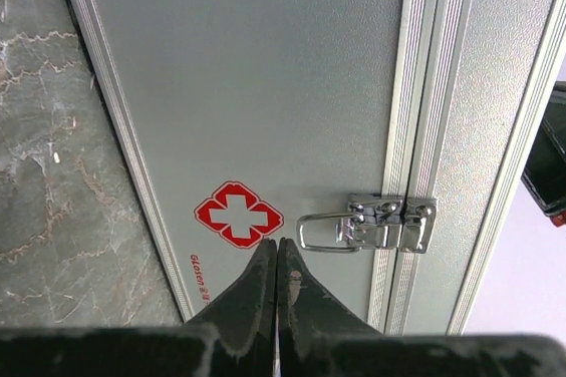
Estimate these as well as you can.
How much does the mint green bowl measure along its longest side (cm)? The camera can't see the mint green bowl from here.
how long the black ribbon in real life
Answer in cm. No black ribbon in view, so I can't say.
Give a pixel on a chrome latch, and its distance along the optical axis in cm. (366, 227), 18.1 cm
